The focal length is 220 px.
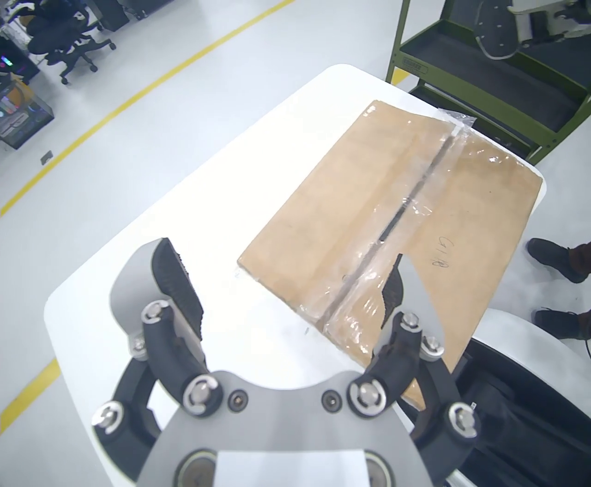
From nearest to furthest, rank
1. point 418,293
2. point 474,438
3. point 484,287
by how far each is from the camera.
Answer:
point 474,438
point 418,293
point 484,287

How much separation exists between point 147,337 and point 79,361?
54.3 centimetres

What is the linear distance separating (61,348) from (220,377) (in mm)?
611

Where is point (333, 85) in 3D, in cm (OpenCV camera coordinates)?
(12.4, -42.3, 56.6)

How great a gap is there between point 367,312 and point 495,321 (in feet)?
2.08

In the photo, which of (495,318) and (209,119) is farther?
(209,119)

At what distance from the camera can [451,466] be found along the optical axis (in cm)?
5.2

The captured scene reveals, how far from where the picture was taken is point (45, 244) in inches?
52.58

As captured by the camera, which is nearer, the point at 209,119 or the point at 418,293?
the point at 418,293

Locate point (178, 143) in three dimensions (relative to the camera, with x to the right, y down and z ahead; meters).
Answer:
(-0.746, -0.710, 1.495)

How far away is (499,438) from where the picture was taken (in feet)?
1.67

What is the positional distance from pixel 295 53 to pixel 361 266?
7.020ft

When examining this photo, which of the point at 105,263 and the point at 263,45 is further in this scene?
the point at 263,45

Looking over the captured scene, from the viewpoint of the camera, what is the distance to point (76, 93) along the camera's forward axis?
1.95 meters

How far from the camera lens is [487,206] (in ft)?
0.79

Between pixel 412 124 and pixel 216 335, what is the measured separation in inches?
17.96

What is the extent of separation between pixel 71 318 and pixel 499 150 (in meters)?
0.81

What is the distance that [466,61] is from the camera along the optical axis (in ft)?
2.57

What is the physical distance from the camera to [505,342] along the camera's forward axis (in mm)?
550

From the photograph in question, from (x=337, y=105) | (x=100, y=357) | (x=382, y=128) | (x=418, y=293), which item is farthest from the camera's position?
(x=337, y=105)

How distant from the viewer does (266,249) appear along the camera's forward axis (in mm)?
262

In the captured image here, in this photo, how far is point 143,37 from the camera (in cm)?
217.8

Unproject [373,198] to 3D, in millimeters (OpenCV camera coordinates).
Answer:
(105, -57, 265)
